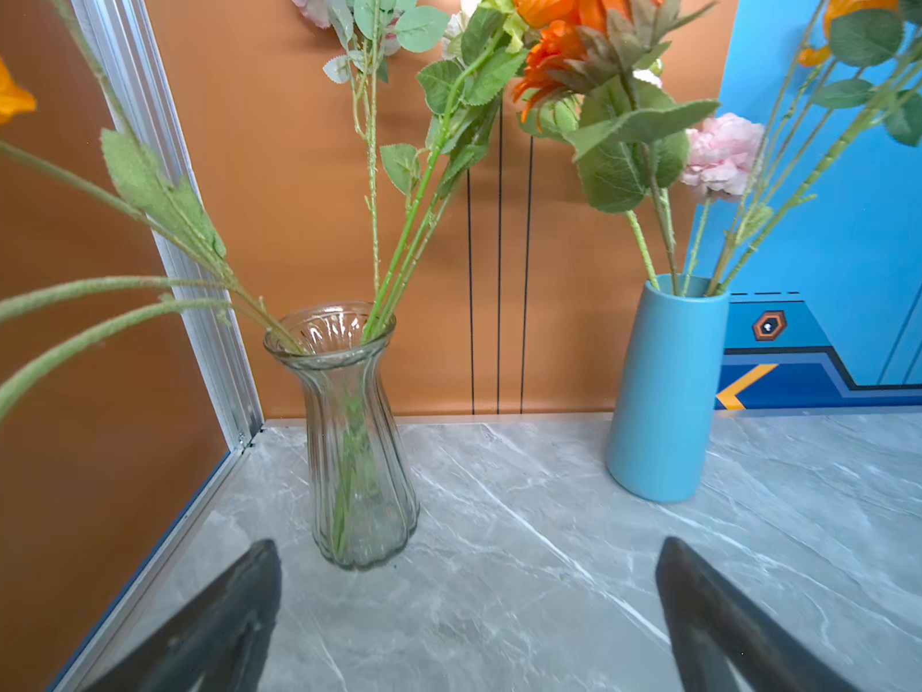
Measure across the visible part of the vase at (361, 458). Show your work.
True span ≈ 22.7 cm
Edges: (322, 306), (387, 559)
Apparent span = sqrt((387 - 322)^2 + (559 - 306)^2) = 261 px
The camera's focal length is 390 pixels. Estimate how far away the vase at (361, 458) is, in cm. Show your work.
Distance from the camera = focal length * true span / apparent span = 390 * 22.7 / 261 = 33.9 cm
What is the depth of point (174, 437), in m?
0.464
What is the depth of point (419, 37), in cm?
31.8
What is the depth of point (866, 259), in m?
0.500
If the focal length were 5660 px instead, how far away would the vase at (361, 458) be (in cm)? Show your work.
Distance from the camera = focal length * true span / apparent span = 5660 * 22.7 / 261 = 492.3 cm
